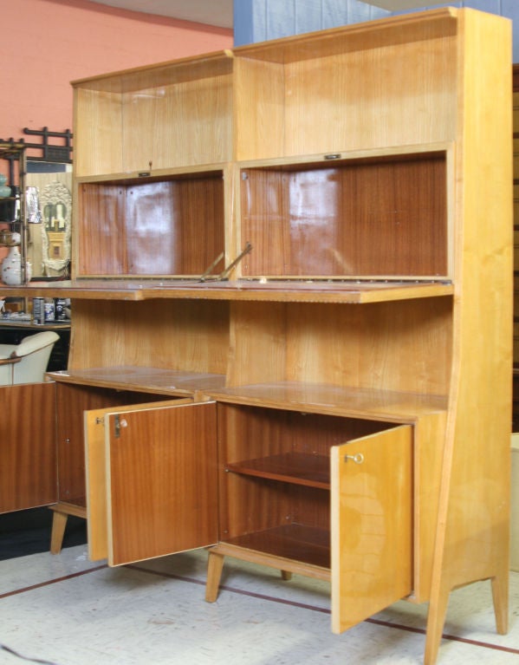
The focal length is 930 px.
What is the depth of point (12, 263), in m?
5.230
